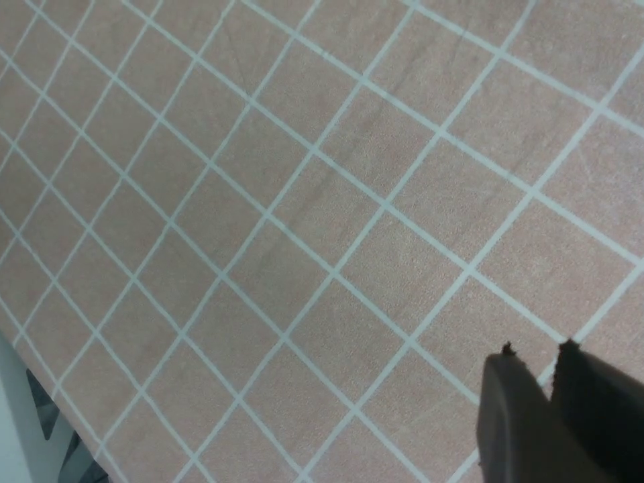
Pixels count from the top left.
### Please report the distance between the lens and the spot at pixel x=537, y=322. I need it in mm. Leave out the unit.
248

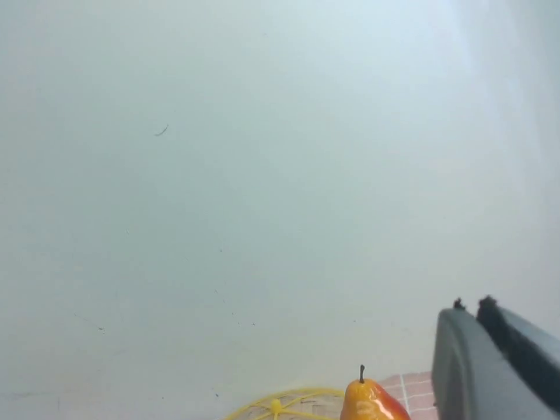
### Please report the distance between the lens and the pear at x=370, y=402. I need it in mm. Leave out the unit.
543

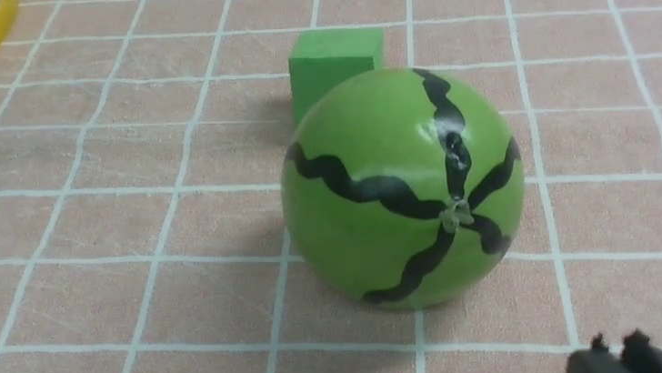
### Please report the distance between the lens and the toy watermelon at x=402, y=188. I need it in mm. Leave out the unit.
233

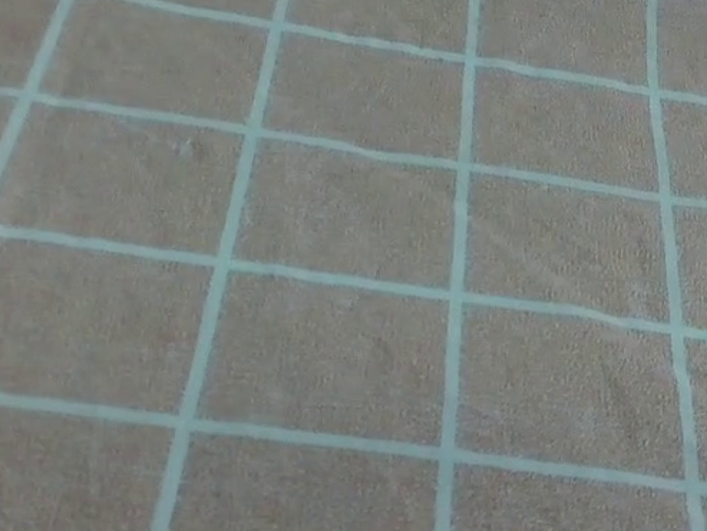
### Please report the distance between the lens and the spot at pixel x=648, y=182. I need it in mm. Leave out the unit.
304

